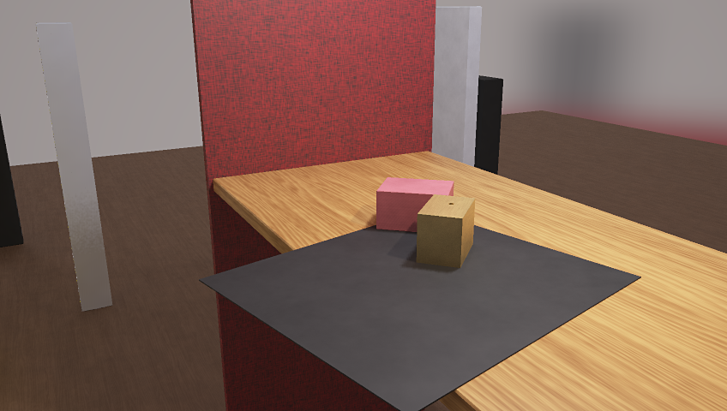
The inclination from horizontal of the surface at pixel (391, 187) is 1 deg.
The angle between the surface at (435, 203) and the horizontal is 0 deg.
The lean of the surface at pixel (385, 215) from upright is 0 deg.
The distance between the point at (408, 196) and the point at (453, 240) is 15.1 centimeters.
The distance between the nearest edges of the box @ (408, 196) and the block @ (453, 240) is 2.5 centimeters.
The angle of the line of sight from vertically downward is 72 deg.
